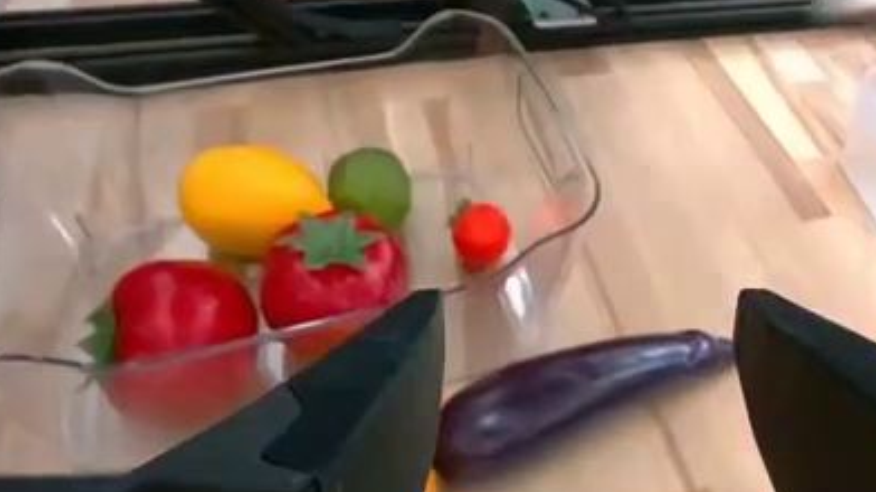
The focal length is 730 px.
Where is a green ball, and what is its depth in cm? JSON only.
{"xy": [367, 186], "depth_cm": 38.4}
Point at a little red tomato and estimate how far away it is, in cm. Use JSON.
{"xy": [479, 229], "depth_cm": 38.8}
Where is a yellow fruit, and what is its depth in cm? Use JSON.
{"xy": [249, 197], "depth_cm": 36.0}
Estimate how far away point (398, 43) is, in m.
0.527
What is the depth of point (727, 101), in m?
0.536
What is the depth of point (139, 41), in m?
0.512
